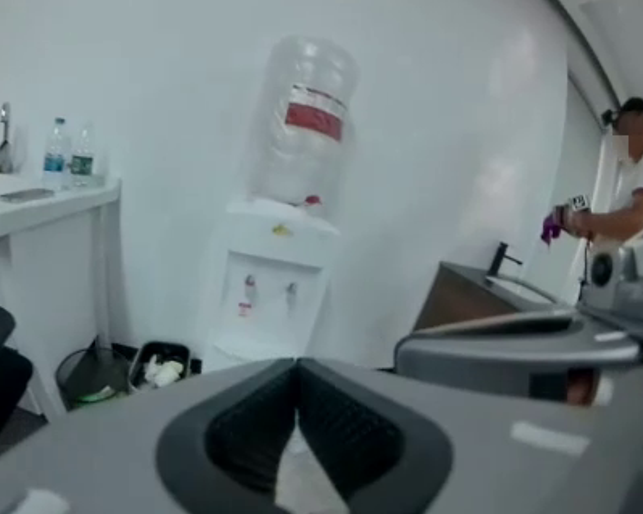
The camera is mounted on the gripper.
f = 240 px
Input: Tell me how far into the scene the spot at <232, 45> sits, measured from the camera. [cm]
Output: 57.9 centimetres
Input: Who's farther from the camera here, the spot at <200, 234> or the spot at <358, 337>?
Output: the spot at <358, 337>
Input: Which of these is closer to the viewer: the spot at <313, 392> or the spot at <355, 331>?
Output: the spot at <313, 392>
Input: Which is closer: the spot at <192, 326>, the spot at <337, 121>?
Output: the spot at <337, 121>
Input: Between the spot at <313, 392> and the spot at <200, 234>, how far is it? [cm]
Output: 78.3 centimetres
